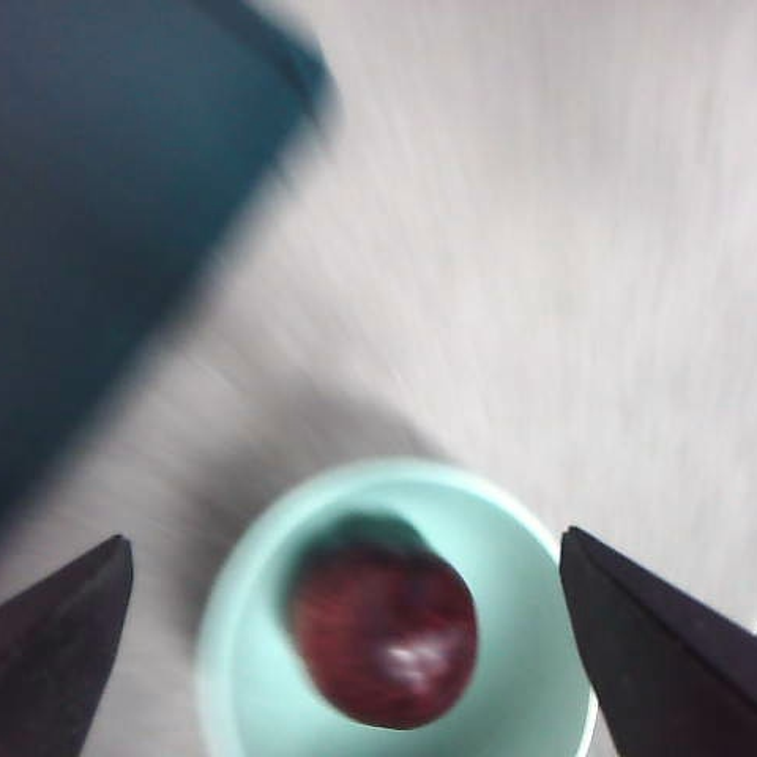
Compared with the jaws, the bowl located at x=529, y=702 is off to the right.
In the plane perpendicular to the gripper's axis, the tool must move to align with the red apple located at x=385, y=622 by 0.010 metres right and 0.072 metres down.
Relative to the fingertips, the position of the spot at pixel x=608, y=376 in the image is higher.
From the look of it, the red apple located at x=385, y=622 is 0.214 metres from the camera.
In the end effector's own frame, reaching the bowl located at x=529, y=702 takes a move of 0.060 metres right, 0.117 metres down and 0.085 metres forward.
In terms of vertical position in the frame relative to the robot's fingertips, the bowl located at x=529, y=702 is further down.
